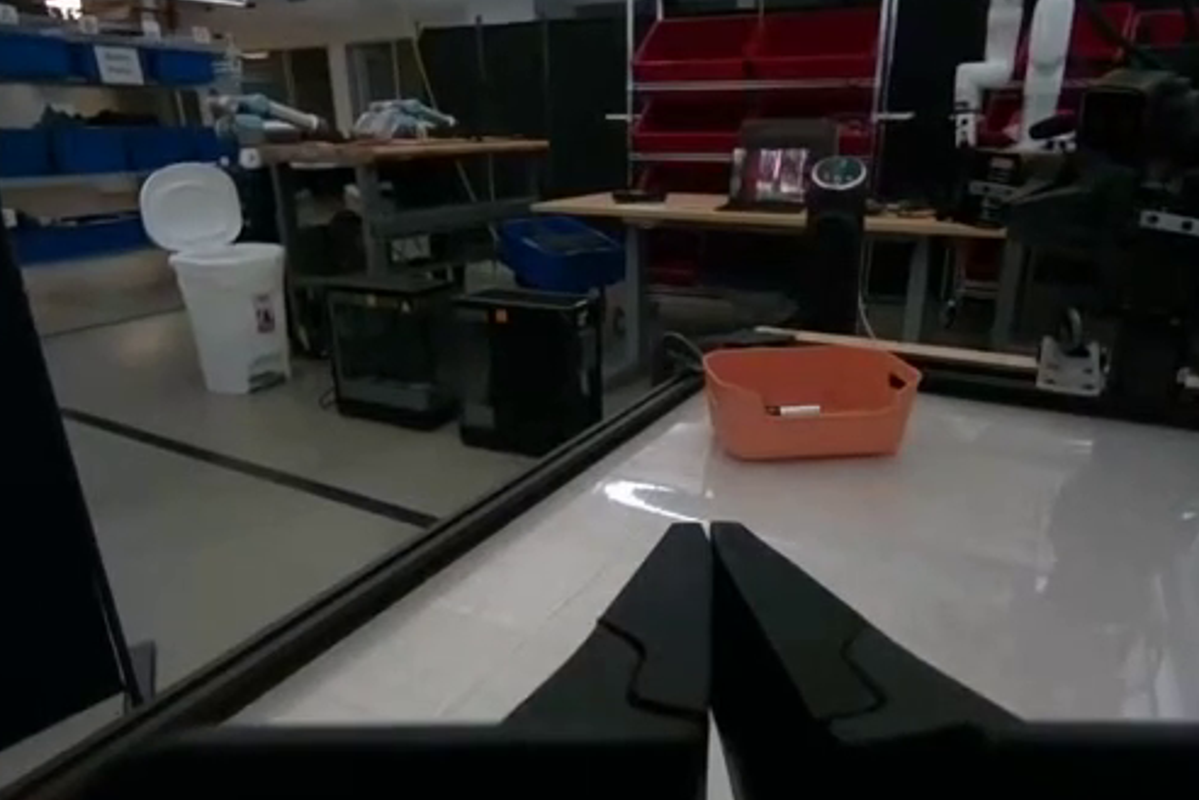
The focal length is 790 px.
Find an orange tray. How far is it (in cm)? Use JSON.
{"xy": [811, 392], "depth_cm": 65.7}
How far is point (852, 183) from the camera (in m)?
1.691
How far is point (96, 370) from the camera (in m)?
3.701
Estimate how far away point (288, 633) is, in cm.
37.1
